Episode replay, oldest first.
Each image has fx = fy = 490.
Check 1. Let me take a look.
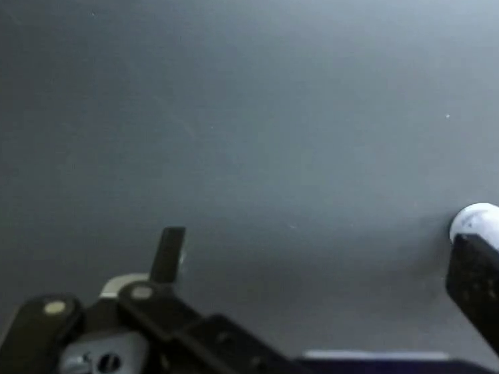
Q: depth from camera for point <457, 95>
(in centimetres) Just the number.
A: 49.2
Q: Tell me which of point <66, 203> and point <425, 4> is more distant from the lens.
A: point <66, 203>
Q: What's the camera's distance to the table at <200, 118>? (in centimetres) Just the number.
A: 53.2
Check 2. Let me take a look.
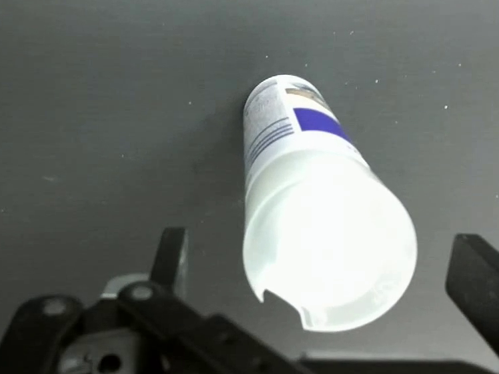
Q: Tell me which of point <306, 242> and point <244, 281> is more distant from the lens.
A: point <244, 281>
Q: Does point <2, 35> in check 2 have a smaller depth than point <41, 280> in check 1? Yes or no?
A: Yes.
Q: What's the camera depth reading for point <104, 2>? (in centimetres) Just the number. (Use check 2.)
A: 33.9
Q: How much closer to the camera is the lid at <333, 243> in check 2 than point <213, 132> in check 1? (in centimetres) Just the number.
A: 34.4
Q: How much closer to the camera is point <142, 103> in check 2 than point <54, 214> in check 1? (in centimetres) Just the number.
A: 21.1
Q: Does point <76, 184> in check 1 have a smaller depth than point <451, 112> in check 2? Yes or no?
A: No.
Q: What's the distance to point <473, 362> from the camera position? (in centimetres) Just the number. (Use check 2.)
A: 48.2
